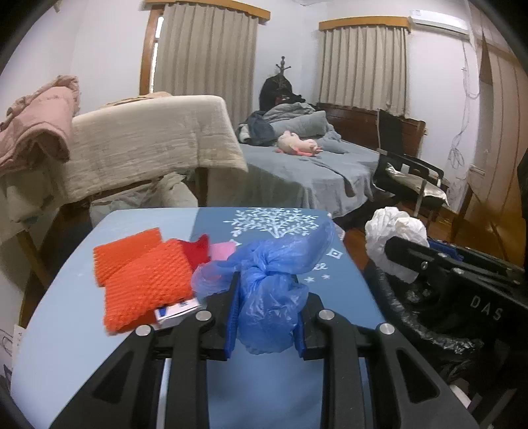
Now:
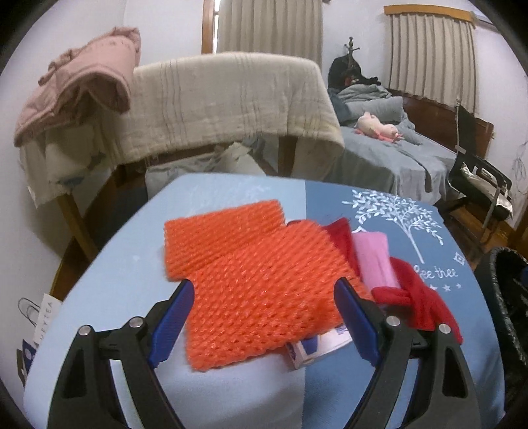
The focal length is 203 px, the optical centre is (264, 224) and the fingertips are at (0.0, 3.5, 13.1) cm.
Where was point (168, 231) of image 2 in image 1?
[95, 254]
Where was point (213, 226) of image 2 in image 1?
[120, 248]
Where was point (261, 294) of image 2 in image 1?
[136, 282]
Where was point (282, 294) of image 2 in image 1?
[145, 282]
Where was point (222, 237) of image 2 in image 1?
[127, 254]
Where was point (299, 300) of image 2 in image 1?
[152, 284]
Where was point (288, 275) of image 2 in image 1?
[150, 271]
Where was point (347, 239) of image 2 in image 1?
[205, 249]
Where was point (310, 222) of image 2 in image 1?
[175, 240]
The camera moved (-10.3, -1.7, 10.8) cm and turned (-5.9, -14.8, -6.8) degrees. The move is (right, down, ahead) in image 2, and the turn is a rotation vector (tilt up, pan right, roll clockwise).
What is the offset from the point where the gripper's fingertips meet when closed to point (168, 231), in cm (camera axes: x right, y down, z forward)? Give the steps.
Match in image 1: (95, 254)
Lens distortion: too large to triangulate
Depth by eye ≈ 20.1 cm
Right of the camera ≈ -10.3 cm
Down from the camera ≈ 0.7 cm
From the fingertips = (right, down, depth) - fingertips = (-10.3, 0.7, 20.1) - (0.0, 3.5, 13.1) = (-10.3, -2.8, 7.0) cm
Between the fingers? no
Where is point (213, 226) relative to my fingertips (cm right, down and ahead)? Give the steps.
Match in image 1: (120, 248)
Lens distortion: too large to triangulate
Depth by eye ≈ 20.7 cm
Right of the camera = (x - centre x) · depth / focal length = (213 - 264) · 20.7 / 203 = -5.2 cm
Down from the camera = (y - centre y) · depth / focal length = (226 - 224) · 20.7 / 203 = 0.2 cm
From the fingertips = (right, down, depth) - fingertips = (-5.2, 0.2, 20.7) - (0.0, 3.5, 13.1) = (-5.2, -3.3, 7.6) cm
Between the fingers? no
